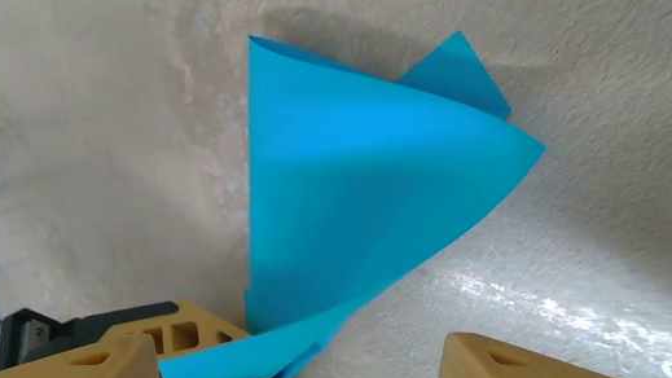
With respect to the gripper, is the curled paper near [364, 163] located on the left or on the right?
right
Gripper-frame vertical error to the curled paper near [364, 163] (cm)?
up: 1.7 cm
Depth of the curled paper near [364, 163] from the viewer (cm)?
12.9 cm
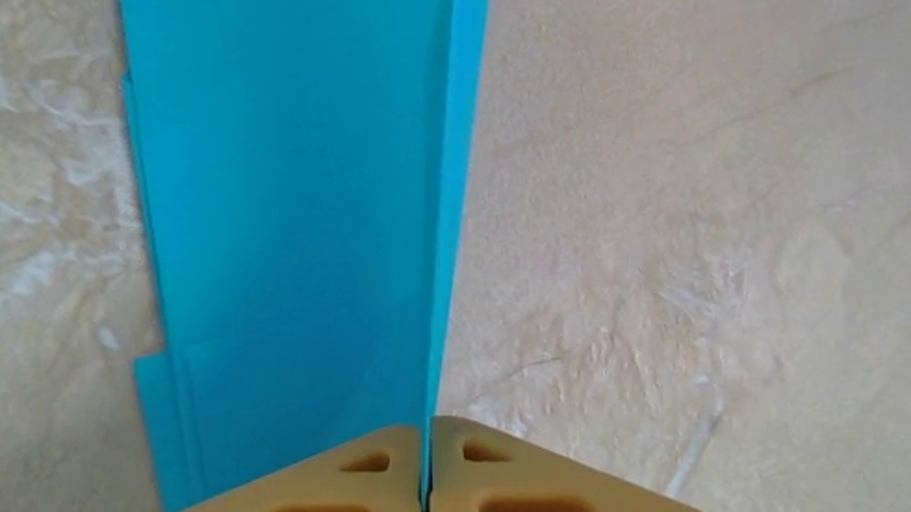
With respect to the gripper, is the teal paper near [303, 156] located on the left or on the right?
left
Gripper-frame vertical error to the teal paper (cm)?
up: 2.3 cm
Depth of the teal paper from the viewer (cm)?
12.3 cm
